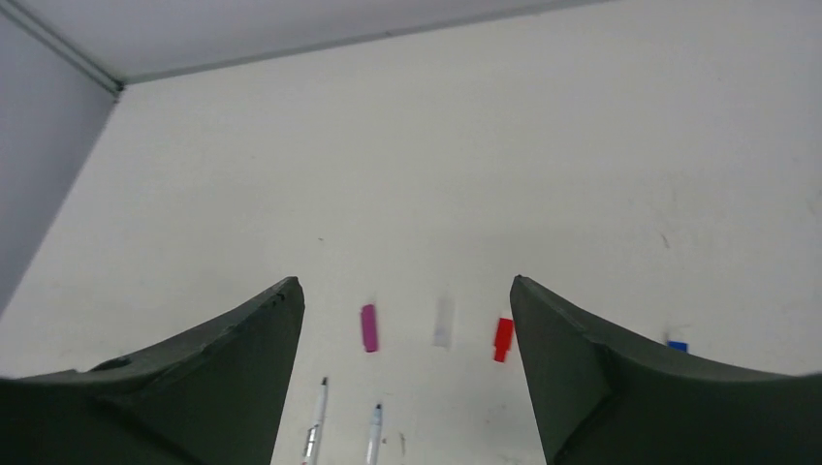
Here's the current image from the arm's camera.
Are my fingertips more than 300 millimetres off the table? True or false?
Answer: false
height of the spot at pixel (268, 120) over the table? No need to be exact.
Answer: approx. 0 millimetres
